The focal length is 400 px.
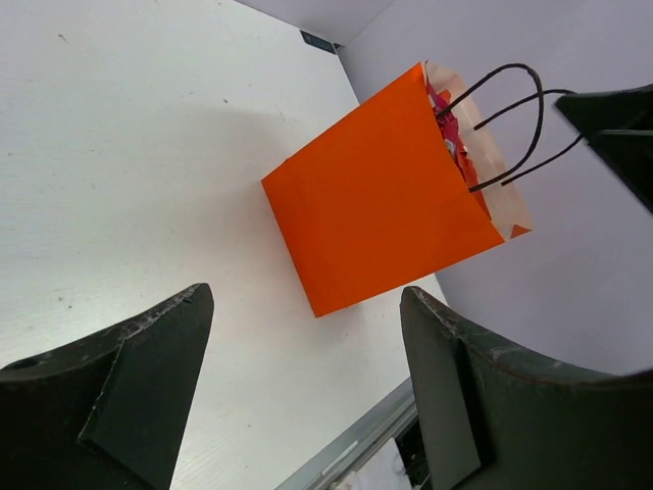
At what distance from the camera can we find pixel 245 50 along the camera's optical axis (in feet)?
2.151

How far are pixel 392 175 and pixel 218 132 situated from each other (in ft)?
0.851

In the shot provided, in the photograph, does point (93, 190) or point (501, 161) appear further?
point (501, 161)

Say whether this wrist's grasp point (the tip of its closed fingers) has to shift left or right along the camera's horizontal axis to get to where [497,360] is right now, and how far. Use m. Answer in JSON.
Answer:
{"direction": "right", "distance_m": 0.040}

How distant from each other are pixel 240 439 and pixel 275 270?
206 mm

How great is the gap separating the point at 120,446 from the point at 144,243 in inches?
14.05

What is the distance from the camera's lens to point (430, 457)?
11.0cm

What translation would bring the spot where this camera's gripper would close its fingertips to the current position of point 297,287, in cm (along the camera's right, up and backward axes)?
(-2.3, -3.5, -39.2)

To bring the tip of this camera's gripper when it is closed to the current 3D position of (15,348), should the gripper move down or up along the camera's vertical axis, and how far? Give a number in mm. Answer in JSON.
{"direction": "down", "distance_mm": 60}

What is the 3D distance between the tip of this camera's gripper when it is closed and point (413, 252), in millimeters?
291

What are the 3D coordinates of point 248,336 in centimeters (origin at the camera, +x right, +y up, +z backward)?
(-8.0, -10.0, -45.8)

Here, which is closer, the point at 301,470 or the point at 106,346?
the point at 106,346

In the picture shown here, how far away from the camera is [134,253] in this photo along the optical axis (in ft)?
1.311

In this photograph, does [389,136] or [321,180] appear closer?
[389,136]

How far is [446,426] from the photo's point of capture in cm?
9.6

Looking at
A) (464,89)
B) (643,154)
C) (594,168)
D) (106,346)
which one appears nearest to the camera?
(106,346)

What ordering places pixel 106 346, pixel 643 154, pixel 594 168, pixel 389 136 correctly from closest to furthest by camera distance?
1. pixel 106 346
2. pixel 643 154
3. pixel 389 136
4. pixel 594 168

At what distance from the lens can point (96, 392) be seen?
0.075 metres

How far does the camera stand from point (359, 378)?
560 millimetres

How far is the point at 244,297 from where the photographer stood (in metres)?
0.474

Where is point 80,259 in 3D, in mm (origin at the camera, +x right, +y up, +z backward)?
(-217, -10, -361)

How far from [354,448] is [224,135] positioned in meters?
0.449

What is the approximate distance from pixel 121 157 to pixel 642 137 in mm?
464

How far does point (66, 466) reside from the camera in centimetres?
7.0

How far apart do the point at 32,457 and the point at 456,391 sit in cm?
8.0

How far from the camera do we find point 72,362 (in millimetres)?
76

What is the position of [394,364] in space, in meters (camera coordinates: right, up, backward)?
(0.118, -0.181, -0.626)
